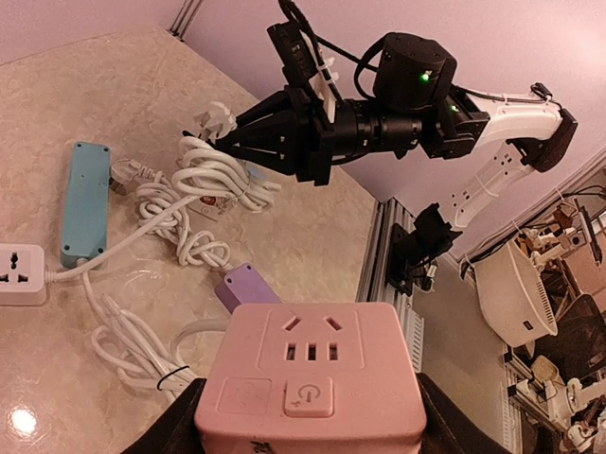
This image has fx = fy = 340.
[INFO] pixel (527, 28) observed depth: 52 centimeters
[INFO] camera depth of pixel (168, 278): 36 centimeters
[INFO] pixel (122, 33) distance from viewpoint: 57 centimeters
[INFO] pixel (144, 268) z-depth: 35 centimeters
